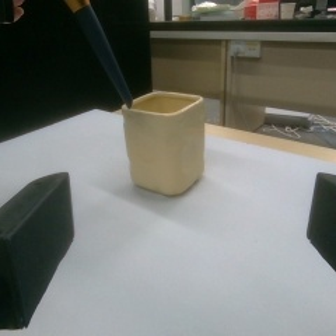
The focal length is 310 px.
(1) Looking at the picture, what's the actual width of the cup at pixel (167, 144)? In millimetres, please.
Solution: 94 mm
(2) Estimate the distance from the camera to the cup at pixel (167, 144). In millimetres, please.
Solution: 338 mm
(3) Whats the length of the cup at pixel (167, 144)
In millimetres, please.
Solution: 135 mm
